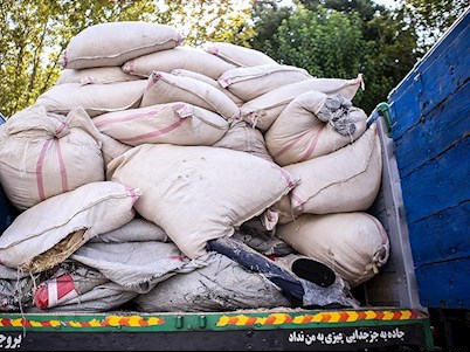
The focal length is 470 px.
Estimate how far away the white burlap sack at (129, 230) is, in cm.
214.3
